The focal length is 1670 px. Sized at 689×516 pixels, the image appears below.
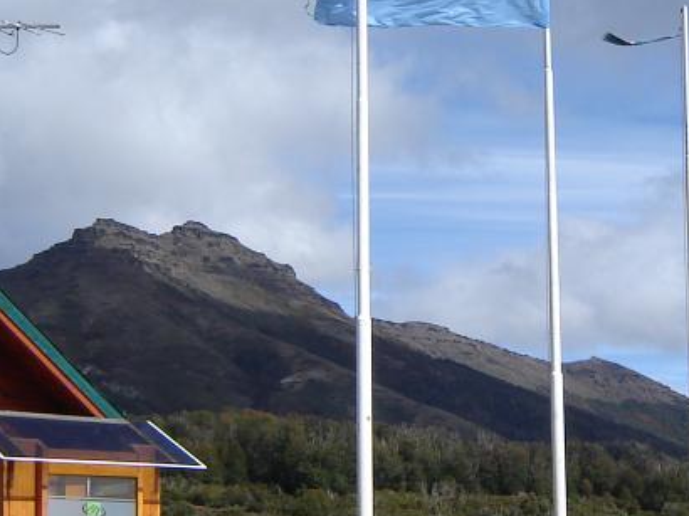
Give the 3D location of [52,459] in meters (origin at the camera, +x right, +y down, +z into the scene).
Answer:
(-2.38, 1.66, 13.99)

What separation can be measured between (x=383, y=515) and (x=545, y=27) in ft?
170

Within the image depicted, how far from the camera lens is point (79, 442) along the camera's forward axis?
14.4 metres

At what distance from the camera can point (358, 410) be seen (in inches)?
934

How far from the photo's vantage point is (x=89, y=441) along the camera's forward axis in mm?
14506

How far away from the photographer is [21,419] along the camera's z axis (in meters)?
14.5

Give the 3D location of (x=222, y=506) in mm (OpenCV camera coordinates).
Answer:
(-5393, 11118, 75435)

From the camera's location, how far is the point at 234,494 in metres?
78.5

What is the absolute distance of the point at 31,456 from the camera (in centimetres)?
1381

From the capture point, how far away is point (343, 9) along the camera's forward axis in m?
25.8

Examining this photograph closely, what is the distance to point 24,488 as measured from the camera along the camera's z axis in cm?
1396

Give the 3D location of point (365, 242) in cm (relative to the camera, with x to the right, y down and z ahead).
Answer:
(31, -22, 2420)

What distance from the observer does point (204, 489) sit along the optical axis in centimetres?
7837
